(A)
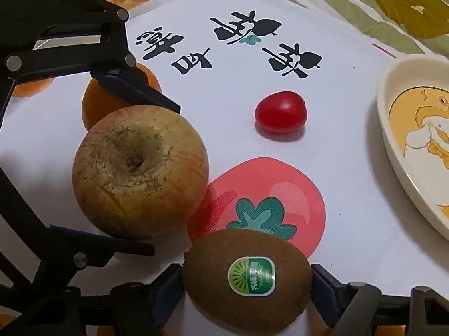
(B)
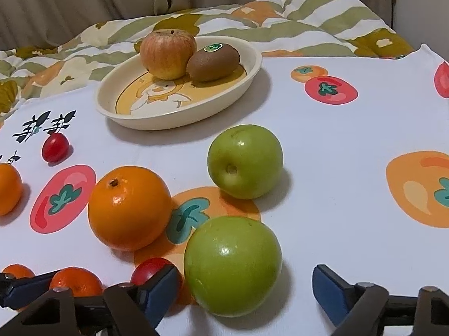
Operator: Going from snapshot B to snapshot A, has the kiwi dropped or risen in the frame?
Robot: dropped
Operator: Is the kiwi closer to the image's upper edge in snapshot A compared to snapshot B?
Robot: no
